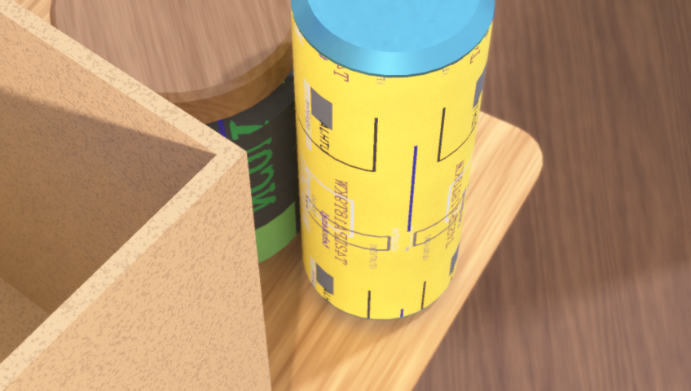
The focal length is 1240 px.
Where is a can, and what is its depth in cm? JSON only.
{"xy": [385, 145], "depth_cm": 33.2}
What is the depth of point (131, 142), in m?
0.27
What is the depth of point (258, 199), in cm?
39.3
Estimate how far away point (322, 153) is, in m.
0.35
